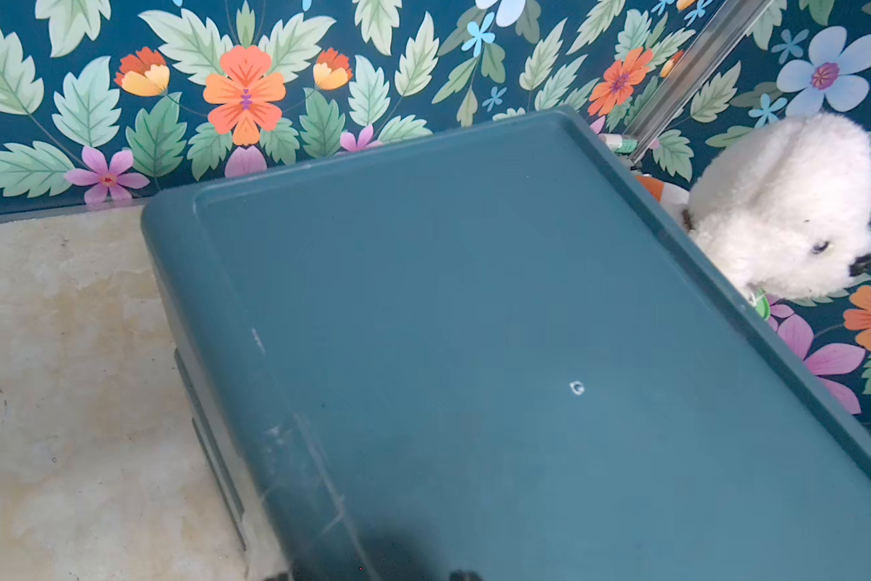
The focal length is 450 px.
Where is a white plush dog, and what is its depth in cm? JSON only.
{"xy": [776, 212], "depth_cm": 31.7}
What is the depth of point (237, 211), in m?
0.131
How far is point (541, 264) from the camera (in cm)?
15.4
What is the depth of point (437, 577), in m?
0.097
